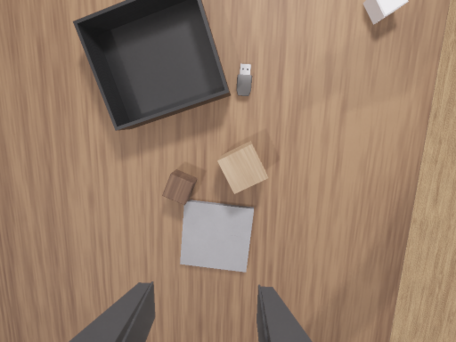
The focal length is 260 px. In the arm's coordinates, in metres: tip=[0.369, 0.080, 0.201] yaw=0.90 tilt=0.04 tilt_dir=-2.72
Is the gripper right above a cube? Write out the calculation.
Cube: at (382, 8)
Going straight down, the gripper lands at: (230, 183)
Gap right in the image: about 0.149 m
Gap up in the image: about 0.182 m
Image right, in the arm's axes = (cos(yaw), sin(yaw)) = (cos(0.90), sin(0.90)) = (0.622, 0.783)
Image up, in the arm's axes = (-sin(yaw), cos(yaw)) = (-0.783, 0.622)
Move = gap right * image right + gap up * image up = 0.149 * (0.622, 0.783) + 0.182 * (-0.783, 0.622) = (-0.050, 0.230) m
New position = tip + move = (0.369, 0.080) + (-0.050, 0.230) = (0.319, 0.310) m
Length of the move = sqrt((-0.050)^2 + 0.230^2) = 0.235 m
Lined up (within 0.02 m)? 0.235 >= 0.02, so no
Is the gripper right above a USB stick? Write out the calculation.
USB stick: at (244, 80)
Going straight down, the gripper lands at: (230, 183)
Gap right in the image: about 0.012 m
Gap up in the image: about 0.113 m
Image right, in the arm's axes = (cos(yaw), sin(yaw)) = (cos(0.90), sin(0.90)) = (0.622, 0.783)
Image up, in the arm's axes = (-sin(yaw), cos(yaw)) = (-0.783, 0.622)
Move = gap right * image right + gap up * image up = 0.012 * (0.622, 0.783) + 0.113 * (-0.783, 0.622) = (-0.081, 0.080) m
New position = tip + move = (0.369, 0.080) + (-0.081, 0.080) = (0.288, 0.160) m
Length of the move = sqrt((-0.081)^2 + 0.080^2) = 0.114 m
Lined up (within 0.02 m)? 0.114 >= 0.02, so no
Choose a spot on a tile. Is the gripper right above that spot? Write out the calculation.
Tile: at (215, 235)
Going straight down, the gripper lands at: (230, 183)
Gap right in the image: about -0.019 m
Gap up in the image: about -0.079 m
Image right, in the arm's axes = (cos(yaw), sin(yaw)) = (cos(0.90), sin(0.90)) = (0.622, 0.783)
Image up, in the arm's axes = (-sin(yaw), cos(yaw)) = (-0.783, 0.622)
Move = gap right * image right + gap up * image up = -0.019 * (0.622, 0.783) + (-0.079) * (-0.783, 0.622) = (0.050, -0.064) m
New position = tip + move = (0.369, 0.080) + (0.050, -0.064) = (0.419, 0.016) m
Length of the move = sqrt(0.050^2 + (-0.064)^2) = 0.081 m
Lined up (within 0.02 m)? 0.081 >= 0.02, so no
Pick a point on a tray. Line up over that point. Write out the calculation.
Tray: at (152, 59)
Going straight down, the gripper lands at: (230, 183)
Gap right in the image: about -0.095 m
Gap up in the image: about 0.138 m
Image right, in the arm's axes = (cos(yaw), sin(yaw)) = (cos(0.90), sin(0.90)) = (0.622, 0.783)
Image up, in the arm's axes = (-sin(yaw), cos(yaw)) = (-0.783, 0.622)
Move = gap right * image right + gap up * image up = -0.095 * (0.622, 0.783) + 0.138 * (-0.783, 0.622) = (-0.167, 0.011) m
New position = tip + move = (0.369, 0.080) + (-0.167, 0.011) = (0.202, 0.091) m
Length of the move = sqrt((-0.167)^2 + 0.011^2) = 0.167 m
Lined up to begin with (within 0.02 m)? 0.167 >= 0.02, so no
